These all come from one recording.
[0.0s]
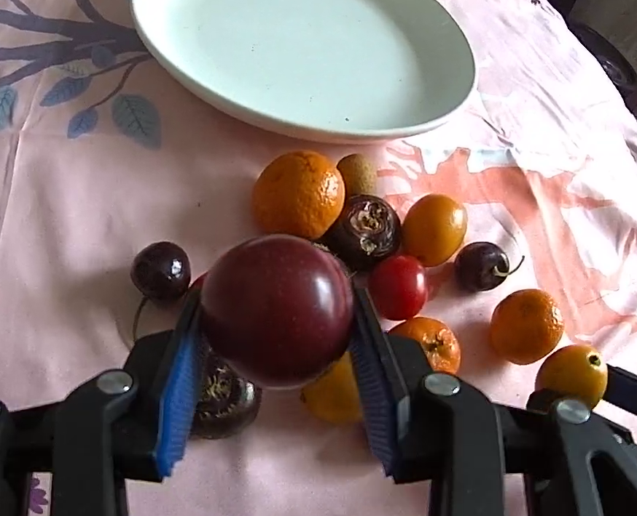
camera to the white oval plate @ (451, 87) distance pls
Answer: approx. 0.292 meters
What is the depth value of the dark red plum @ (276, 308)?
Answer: approx. 0.099 meters
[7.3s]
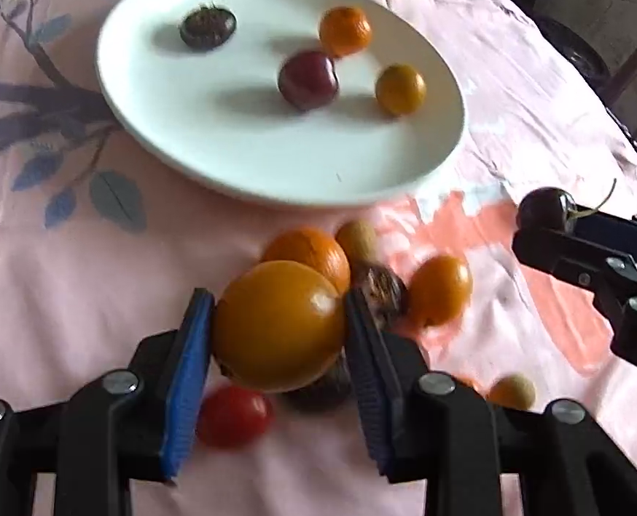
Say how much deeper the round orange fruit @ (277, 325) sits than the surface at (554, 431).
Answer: approx. 0.042 meters
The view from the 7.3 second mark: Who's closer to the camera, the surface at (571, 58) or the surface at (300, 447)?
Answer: the surface at (300, 447)
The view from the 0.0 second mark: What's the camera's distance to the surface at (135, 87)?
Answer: approx. 0.243 meters
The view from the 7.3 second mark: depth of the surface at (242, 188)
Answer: approx. 0.206 meters
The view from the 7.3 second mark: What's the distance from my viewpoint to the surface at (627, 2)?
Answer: approx. 1.086 meters
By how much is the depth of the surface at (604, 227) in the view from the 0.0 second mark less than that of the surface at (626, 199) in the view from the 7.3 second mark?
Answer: 0.046 meters
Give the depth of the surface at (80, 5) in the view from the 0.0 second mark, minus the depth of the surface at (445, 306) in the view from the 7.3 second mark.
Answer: 0.044 meters
